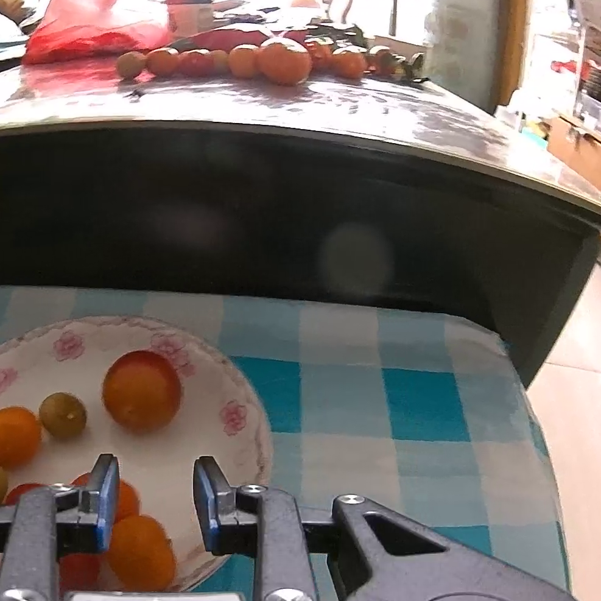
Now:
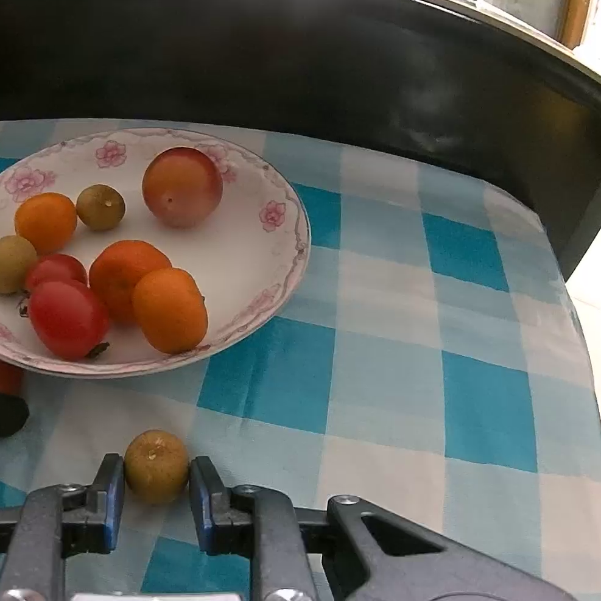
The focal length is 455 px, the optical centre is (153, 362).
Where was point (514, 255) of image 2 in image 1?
[476, 395]
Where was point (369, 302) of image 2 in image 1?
[332, 490]
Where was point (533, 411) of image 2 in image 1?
hidden
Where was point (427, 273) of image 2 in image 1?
[389, 442]
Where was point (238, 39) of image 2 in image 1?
[190, 205]
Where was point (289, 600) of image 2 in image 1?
on the gripper
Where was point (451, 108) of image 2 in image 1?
[410, 252]
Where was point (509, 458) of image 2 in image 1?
out of view
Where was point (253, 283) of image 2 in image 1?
hidden
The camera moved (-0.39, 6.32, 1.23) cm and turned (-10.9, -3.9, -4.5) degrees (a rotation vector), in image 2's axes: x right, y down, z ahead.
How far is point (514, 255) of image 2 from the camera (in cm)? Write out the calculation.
Match in image 1: (476, 395)
Lens distortion: too large to triangulate
Estimated depth ≈ 22.0 cm
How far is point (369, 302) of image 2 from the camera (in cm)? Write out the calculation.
Match in image 1: (332, 490)
Lens distortion: too large to triangulate
Estimated depth ≈ 21.0 cm
